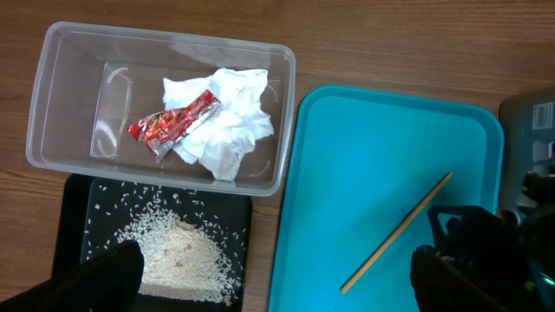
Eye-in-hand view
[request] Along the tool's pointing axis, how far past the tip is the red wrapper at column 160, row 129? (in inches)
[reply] 12.2 inches
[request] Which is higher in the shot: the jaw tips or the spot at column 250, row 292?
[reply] the jaw tips
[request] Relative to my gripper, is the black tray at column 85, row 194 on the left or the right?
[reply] left
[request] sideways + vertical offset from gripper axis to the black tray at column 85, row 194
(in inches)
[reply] 11.7 inches left, 6.6 inches down
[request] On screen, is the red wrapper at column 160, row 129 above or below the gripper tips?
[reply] above
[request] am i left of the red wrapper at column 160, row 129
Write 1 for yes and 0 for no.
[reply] 0
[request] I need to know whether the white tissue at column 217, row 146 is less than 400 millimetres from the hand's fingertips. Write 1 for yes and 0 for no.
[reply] 1
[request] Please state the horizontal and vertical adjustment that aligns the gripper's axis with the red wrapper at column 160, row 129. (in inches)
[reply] 6.7 inches left, 2.8 inches down
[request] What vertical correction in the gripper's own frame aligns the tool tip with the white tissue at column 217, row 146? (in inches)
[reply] 3.7 inches down
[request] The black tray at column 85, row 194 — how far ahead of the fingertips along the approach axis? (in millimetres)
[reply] 287 millimetres
